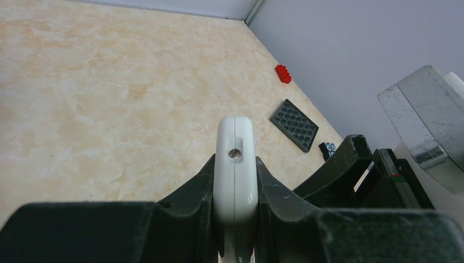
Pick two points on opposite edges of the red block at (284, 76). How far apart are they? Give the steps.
Physical size ≈ 7.1 cm
Opposite edges: (278, 64), (288, 83)
Size in pixels = √((288 - 278)² + (83 - 64)²) = 21 px
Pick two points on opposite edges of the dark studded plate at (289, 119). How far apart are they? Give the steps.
Physical size ≈ 12.9 cm
Opposite edges: (278, 108), (313, 141)
Size in pixels = √((313 - 278)² + (141 - 108)²) = 48 px
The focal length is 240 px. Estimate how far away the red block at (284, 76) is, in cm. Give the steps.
Distance from the camera = focal length · physical size / size in pixels = 240 · 7.1 / 21 = 81.1 cm
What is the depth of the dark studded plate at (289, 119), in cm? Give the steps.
Distance from the camera = focal length · physical size / size in pixels = 240 · 12.9 / 48 = 64.5 cm
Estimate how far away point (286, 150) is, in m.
0.57
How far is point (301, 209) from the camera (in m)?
0.07
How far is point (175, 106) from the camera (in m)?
0.47
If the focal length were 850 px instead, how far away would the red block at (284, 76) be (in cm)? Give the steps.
Distance from the camera = focal length · physical size / size in pixels = 850 · 7.1 / 21 = 287.4 cm
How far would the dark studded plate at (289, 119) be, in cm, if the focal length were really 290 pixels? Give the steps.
Distance from the camera = focal length · physical size / size in pixels = 290 · 12.9 / 48 = 77.9 cm
